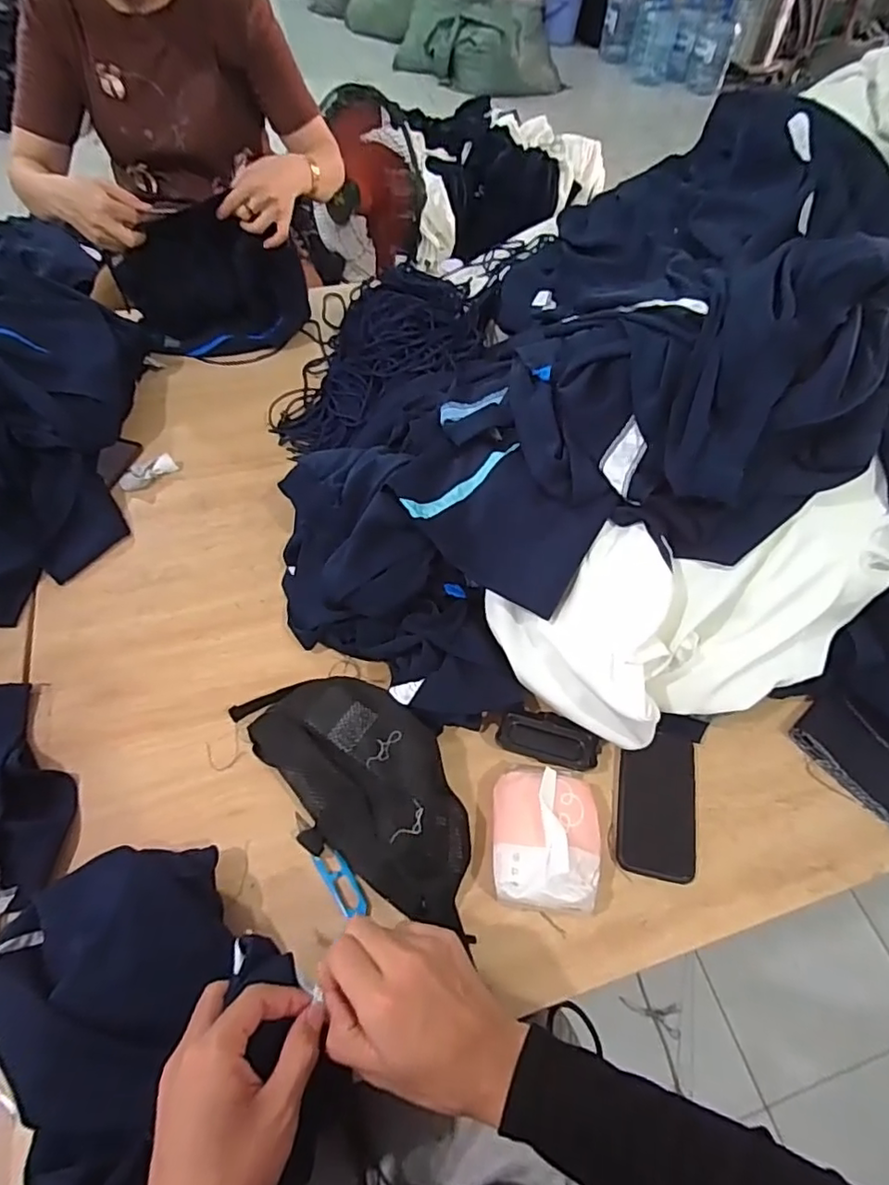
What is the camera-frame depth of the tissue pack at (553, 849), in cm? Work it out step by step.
Edge pixels: (546, 767), (546, 910)
Real size across the view ≈ 14.1 cm
Apparent size = 910 − 767 = 143 px
Focal length ≈ 580 px
Depth = focal length × real size ÷ apparent size = 580 × 14.1 ÷ 143 = 57.2 cm
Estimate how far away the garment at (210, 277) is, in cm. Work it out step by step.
Edge pixels: (112, 276), (305, 276)
Real size across the view ≈ 31.3 cm
Apparent size = 305 − 112 = 193 px
Depth = focal length × real size ÷ apparent size = 580 × 31.3 ÷ 193 = 94.1 cm
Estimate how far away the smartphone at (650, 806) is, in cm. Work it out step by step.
Edge pixels: (661, 728), (661, 881)
Real size across the view ≈ 16.0 cm
Apparent size = 881 − 728 = 153 px
Depth = focal length × real size ÷ apparent size = 580 × 16.0 ÷ 153 = 60.7 cm
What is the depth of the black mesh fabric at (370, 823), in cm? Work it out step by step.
Edge pixels: (317, 678), (468, 949)
Real size across the view ≈ 31.7 cm
Apparent size = √((468 − 317)² + (949 − 678)²) = 310 px
Depth = focal length × real size ÷ apparent size = 580 × 31.7 ÷ 310 = 59.3 cm
